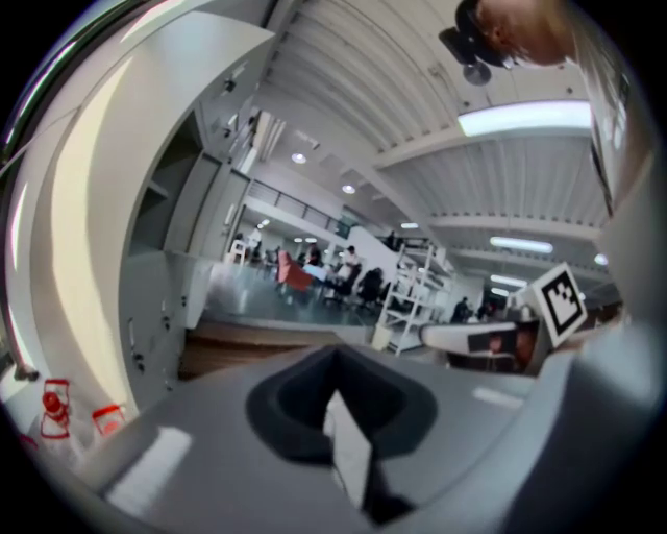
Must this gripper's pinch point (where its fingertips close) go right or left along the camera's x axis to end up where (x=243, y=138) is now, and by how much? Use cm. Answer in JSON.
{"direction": "left", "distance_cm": 67.7}

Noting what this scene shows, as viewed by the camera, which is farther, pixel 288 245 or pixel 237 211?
pixel 288 245

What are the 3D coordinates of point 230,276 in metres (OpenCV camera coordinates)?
(-2.206, 0.192, 2.911)

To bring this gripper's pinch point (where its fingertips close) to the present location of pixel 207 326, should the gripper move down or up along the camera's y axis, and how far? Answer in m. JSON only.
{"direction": "down", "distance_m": 0.518}

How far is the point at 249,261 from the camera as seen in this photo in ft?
15.746

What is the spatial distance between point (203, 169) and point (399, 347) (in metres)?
3.184

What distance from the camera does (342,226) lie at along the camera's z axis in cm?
709.7

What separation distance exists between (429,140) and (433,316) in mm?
4275

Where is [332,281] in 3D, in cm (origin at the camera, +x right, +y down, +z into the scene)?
(-8.0, 33.2, 384.7)

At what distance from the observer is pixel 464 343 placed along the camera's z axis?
125 millimetres

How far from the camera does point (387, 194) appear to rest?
252.1cm

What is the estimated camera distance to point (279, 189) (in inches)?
233.04

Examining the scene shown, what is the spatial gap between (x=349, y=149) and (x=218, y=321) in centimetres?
264.4

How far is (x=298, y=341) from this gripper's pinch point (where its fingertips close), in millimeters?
1787

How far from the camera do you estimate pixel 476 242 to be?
3.225 m

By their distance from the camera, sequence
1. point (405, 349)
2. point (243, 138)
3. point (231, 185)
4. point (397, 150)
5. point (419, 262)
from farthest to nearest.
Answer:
point (419, 262) → point (405, 349) → point (397, 150) → point (243, 138) → point (231, 185)

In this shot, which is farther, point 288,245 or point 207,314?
point 288,245

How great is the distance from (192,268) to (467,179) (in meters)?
3.255

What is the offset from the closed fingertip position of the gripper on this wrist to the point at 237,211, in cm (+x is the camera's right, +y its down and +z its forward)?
(-44.6, -30.4, 49.1)

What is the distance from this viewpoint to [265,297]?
2.481 meters

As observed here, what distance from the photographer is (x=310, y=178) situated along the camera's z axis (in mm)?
6395

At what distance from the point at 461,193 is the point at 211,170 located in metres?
3.080

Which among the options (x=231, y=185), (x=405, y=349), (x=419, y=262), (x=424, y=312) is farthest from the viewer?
(x=424, y=312)

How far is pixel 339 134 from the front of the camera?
1.677m

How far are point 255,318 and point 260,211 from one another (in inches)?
208.23

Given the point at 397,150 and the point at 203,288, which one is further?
the point at 397,150

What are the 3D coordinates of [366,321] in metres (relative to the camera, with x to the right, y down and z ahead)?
(0.630, 1.132, 3.139)
